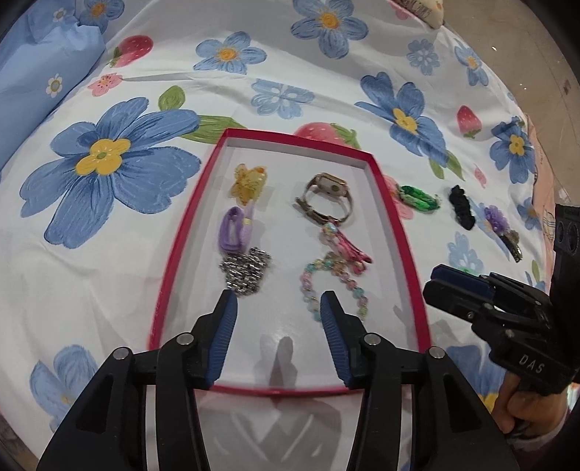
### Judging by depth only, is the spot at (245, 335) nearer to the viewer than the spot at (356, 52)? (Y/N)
Y

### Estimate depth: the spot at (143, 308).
Depth: 0.144 metres.

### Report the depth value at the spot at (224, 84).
I'd estimate 0.323 metres.

